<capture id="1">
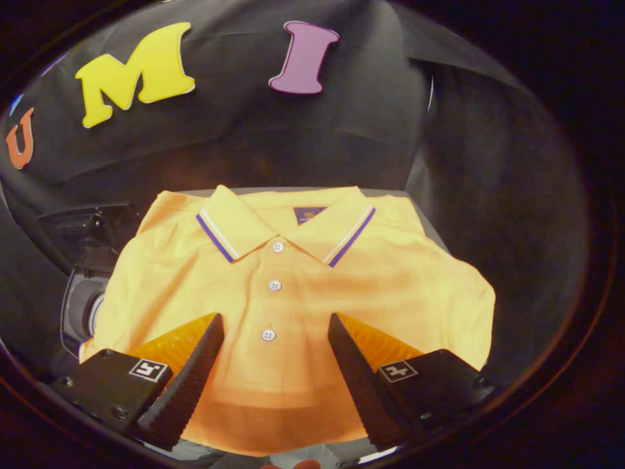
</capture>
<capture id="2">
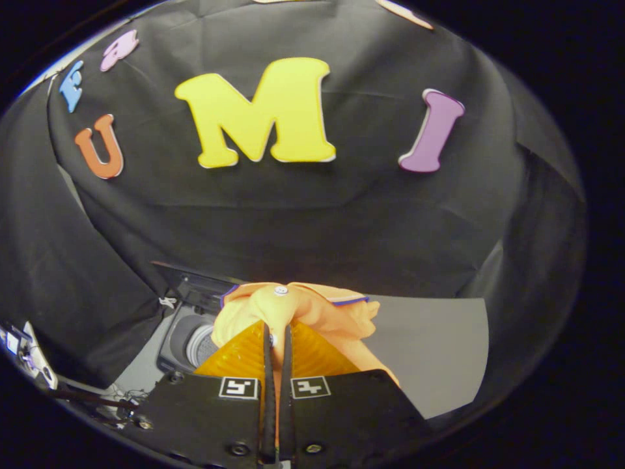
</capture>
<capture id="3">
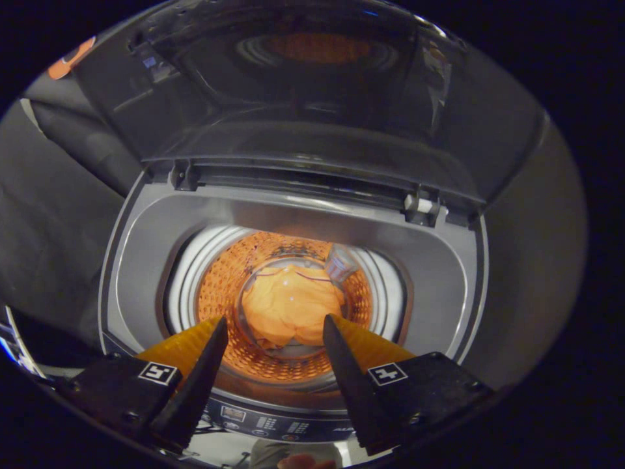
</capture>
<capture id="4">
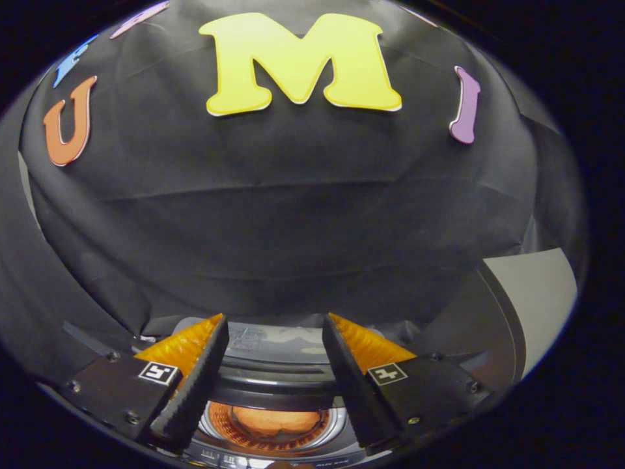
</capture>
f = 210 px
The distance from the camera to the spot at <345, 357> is 97 mm.
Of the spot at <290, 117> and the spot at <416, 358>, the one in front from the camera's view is the spot at <416, 358>.
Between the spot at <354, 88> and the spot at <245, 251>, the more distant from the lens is the spot at <245, 251>.
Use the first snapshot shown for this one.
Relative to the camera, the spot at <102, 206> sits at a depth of 203 mm.
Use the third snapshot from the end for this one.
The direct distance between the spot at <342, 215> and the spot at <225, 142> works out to 390 mm.
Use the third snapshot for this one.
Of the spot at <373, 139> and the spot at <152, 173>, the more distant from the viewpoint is the spot at <152, 173>.
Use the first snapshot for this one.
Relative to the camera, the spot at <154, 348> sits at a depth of 68 mm.
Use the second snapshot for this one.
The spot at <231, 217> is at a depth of 635 mm.
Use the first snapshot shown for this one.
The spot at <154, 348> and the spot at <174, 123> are 567 mm apart.
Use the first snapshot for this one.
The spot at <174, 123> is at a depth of 374 mm.
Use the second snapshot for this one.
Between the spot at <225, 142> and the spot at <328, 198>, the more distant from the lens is the spot at <328, 198>.
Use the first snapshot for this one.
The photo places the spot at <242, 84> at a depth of 353 mm.
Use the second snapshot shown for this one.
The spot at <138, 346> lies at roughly 841 mm from the camera.
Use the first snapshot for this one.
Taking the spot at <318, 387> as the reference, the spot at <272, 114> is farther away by 356 mm.
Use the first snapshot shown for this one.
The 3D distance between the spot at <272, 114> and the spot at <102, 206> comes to 458 mm.
